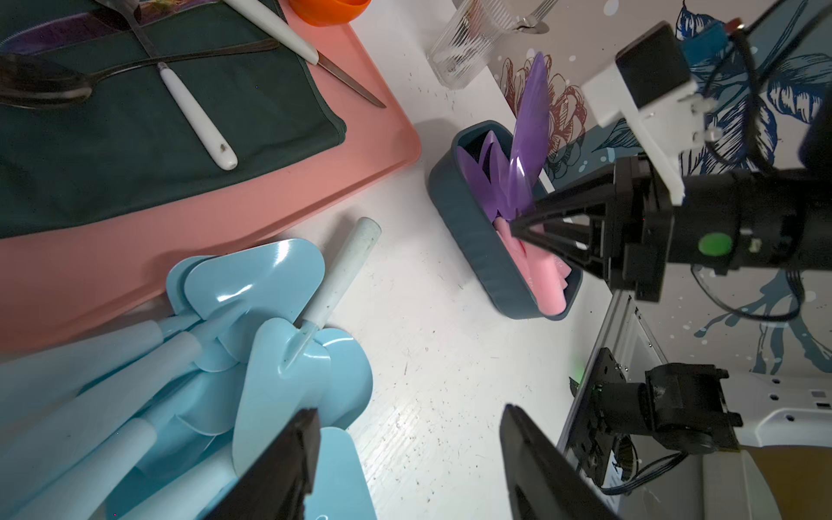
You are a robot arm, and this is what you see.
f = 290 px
Q1. does the dark blue oblong storage box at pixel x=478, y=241 fall within 370 mm of gripper tips
(Y/N)
A1. Y

